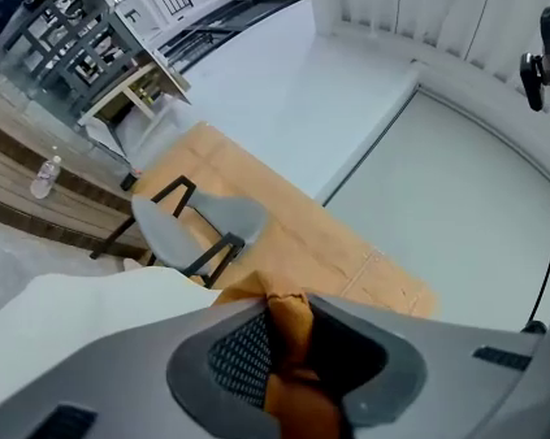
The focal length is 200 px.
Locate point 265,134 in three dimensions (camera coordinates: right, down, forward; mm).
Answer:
(-71, -610, 1323)

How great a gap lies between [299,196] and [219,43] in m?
3.610

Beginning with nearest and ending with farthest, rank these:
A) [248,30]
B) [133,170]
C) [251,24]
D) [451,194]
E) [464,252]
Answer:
[464,252] → [451,194] → [133,170] → [248,30] → [251,24]

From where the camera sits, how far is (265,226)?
41.70 inches

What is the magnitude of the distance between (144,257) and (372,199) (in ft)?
4.981

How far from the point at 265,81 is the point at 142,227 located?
1624 mm

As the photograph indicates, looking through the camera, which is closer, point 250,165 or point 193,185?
point 193,185

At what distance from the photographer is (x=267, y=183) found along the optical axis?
3.716 feet

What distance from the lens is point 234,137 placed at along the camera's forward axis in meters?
1.386

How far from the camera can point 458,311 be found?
84.0cm

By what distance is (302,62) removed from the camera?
4.903 feet

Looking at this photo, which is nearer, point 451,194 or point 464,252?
point 464,252

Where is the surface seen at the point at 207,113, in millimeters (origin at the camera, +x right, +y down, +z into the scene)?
(-620, -938, 1568)

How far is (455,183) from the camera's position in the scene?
1026 millimetres

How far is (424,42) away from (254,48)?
5.974ft

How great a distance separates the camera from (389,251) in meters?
1.065

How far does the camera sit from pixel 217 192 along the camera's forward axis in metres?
1.190
